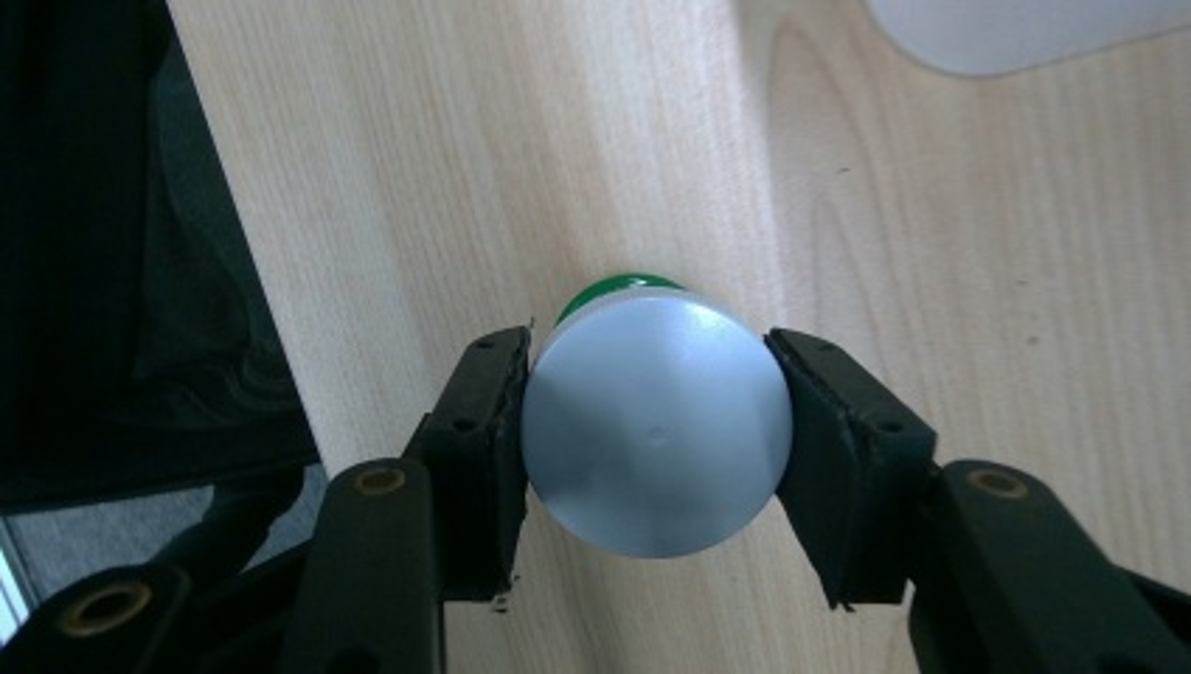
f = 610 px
The estimated width of the grey lid at [653, 433] is 36 mm.
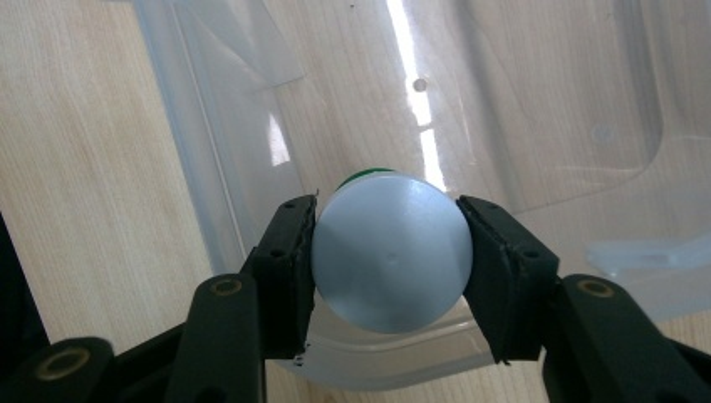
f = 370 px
The estimated width of the white round-bottomed container at [389, 251] is 38 mm.
